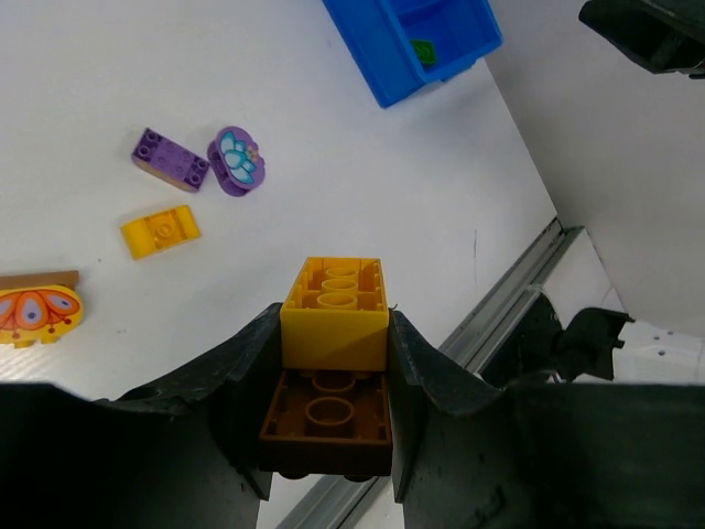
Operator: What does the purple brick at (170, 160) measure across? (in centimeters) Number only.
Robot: 3
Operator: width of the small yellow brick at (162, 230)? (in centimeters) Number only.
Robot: 3
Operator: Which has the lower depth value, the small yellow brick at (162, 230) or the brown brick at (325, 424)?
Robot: brown brick
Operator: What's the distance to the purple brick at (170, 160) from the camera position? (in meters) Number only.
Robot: 0.39
